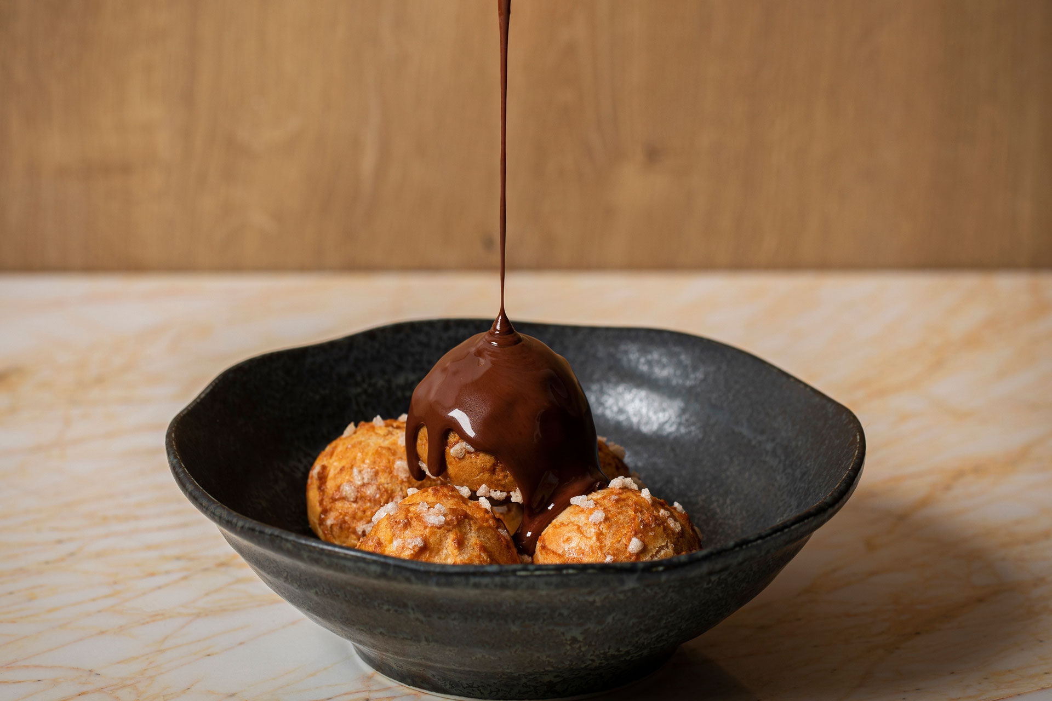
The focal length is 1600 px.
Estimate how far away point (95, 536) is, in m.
0.59
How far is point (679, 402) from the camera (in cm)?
61.4
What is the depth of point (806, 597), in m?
0.55
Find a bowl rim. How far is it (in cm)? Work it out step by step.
Position in the image: (443, 570)
Edges: (180, 486), (848, 496)
Size in pixels = sqrt((848 - 180)**2 + (496 - 486)**2) = 668 px
True size ~ 18.0 cm
Depth = focal length * true size / size in pixels = 1600 * 18.0 / 668 = 43.1 cm
